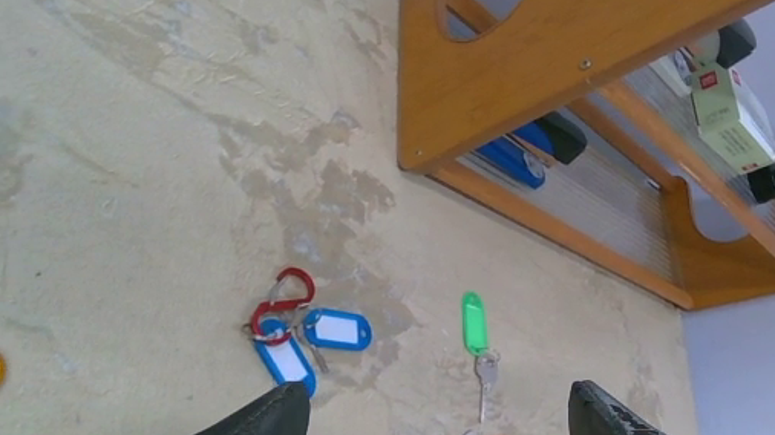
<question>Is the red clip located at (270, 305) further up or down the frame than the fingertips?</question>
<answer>Up.</answer>
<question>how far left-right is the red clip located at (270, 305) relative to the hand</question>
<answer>Left 3.8 in.</answer>
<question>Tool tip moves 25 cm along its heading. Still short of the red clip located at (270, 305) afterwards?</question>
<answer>No.</answer>
